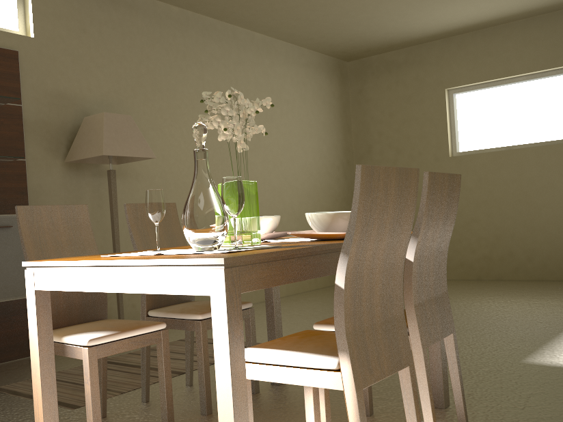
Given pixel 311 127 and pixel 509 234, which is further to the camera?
pixel 311 127

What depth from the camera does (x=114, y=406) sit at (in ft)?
9.97

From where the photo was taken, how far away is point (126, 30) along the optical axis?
5.39 m

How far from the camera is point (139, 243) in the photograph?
122 inches

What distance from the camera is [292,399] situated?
2944mm

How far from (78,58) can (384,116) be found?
14.0ft

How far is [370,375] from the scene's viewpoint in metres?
1.74

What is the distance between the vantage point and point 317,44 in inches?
293

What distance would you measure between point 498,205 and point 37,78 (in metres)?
5.15

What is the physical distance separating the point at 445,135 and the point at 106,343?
5.98 metres

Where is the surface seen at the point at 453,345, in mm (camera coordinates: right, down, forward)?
(682, 535, 2382)

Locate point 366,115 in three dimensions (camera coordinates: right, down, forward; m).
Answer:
(1.15, -1.30, 8.19)

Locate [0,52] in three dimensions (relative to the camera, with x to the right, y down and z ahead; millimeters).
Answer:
(-2024, -1138, 4424)

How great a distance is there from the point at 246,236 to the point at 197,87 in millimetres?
4032

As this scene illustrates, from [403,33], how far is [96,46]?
3.68 meters

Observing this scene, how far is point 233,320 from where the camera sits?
5.29ft

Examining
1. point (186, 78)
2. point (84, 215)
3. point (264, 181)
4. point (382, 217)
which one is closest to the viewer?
point (382, 217)

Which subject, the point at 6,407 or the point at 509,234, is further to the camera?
the point at 509,234

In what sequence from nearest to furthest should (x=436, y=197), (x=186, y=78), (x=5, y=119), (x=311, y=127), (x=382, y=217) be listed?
(x=382, y=217) < (x=436, y=197) < (x=5, y=119) < (x=186, y=78) < (x=311, y=127)

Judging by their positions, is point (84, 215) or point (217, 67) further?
point (217, 67)

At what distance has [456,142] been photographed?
296 inches

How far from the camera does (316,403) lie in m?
2.19

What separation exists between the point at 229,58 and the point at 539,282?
4.22 m
